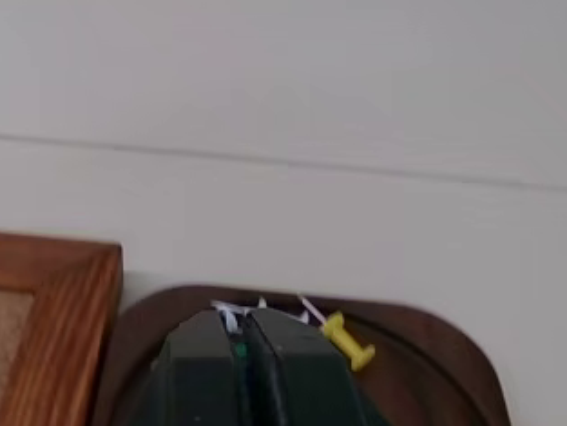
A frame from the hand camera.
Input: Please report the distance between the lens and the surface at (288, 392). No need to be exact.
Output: The depth is 7 cm.
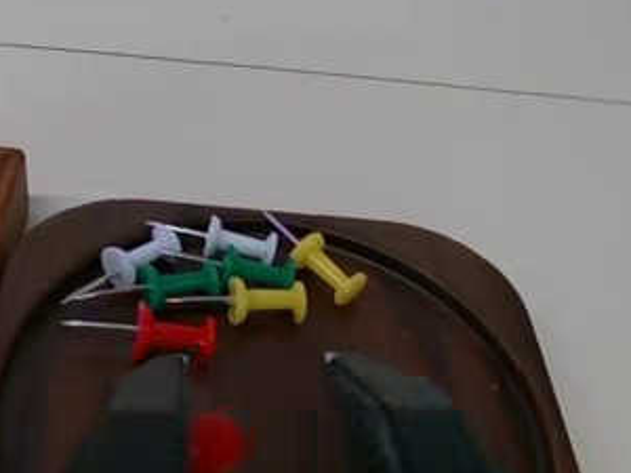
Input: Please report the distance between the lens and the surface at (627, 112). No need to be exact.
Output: The depth is 23 cm.
